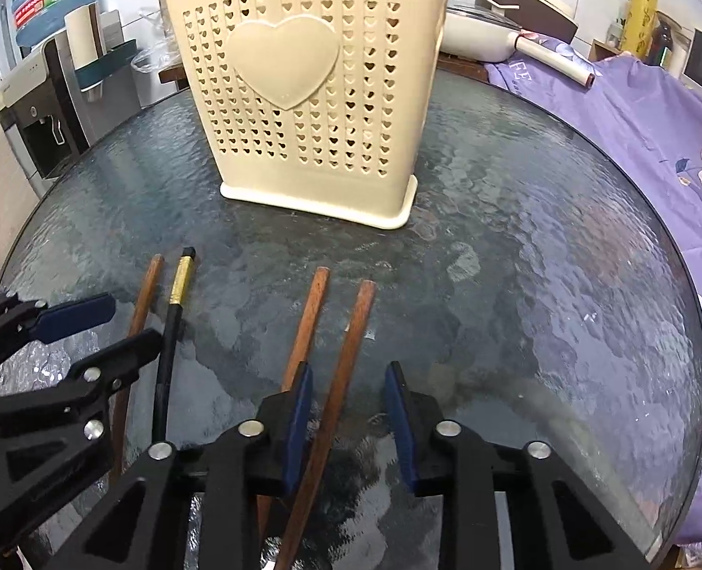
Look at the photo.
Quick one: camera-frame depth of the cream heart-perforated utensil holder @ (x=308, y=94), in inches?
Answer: 4.9 inches
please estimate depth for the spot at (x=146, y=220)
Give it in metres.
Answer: 0.192 metres
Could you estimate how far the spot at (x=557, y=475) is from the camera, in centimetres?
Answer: 5.2 centimetres
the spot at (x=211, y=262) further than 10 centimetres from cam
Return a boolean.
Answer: true
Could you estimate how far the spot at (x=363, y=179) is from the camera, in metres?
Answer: 0.160 metres
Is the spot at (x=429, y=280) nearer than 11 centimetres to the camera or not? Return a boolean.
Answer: false
